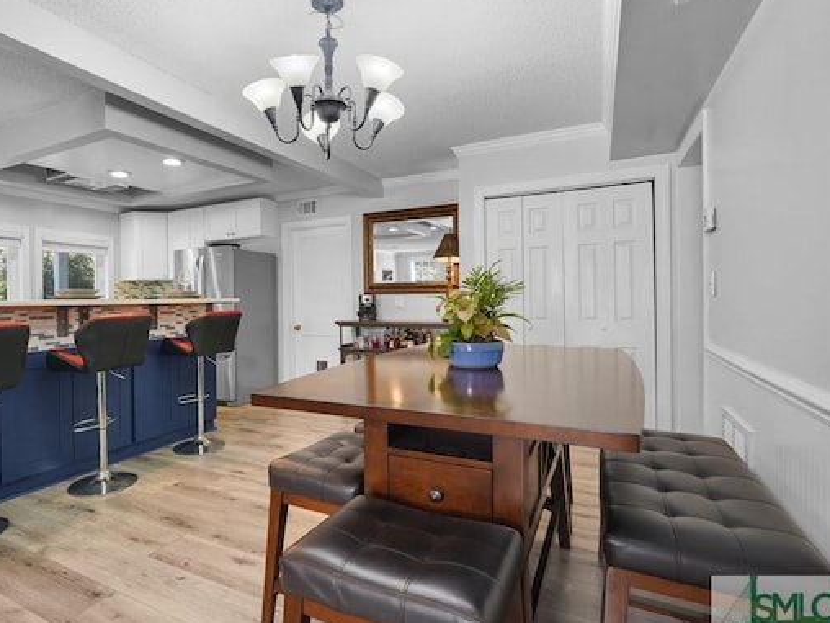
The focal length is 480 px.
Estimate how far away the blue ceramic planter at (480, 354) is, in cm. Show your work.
Edge pixels: (449, 356), (504, 354)
Physical size ≈ 19.4 cm
Size in pixels = √((504 - 449)² + (356 - 354)²) = 55 px
Distance from the camera = focal length × physical size / size in pixels = 480 × 19.4 / 55 = 169.3 cm
